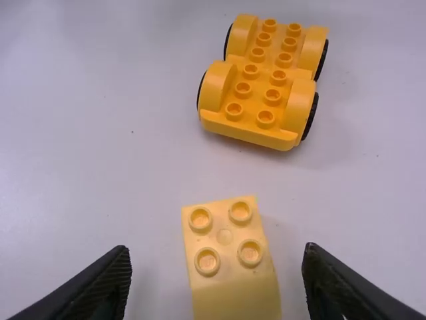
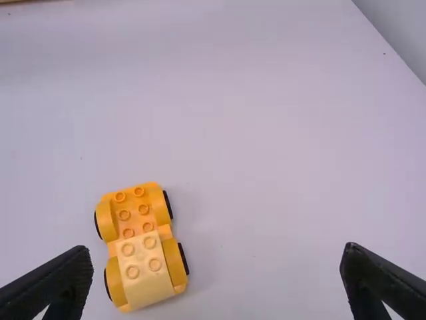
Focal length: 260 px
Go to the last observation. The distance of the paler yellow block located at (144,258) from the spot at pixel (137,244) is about 1.1 cm.
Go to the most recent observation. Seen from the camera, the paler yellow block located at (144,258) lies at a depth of 18.5 cm.
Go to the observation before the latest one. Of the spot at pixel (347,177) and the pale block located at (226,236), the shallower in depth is the pale block located at (226,236).
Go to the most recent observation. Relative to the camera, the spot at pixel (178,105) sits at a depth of 29.5 cm.
